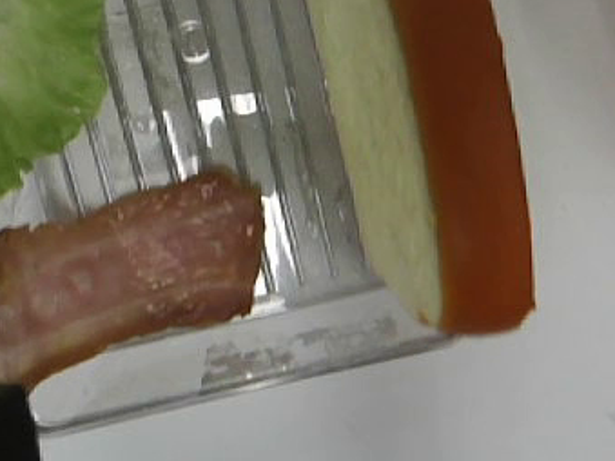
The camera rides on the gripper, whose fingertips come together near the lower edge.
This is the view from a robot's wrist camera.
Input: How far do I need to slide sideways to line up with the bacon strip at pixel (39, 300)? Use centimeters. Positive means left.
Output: 10.4
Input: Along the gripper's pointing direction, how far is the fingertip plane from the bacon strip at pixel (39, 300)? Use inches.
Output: 5.6
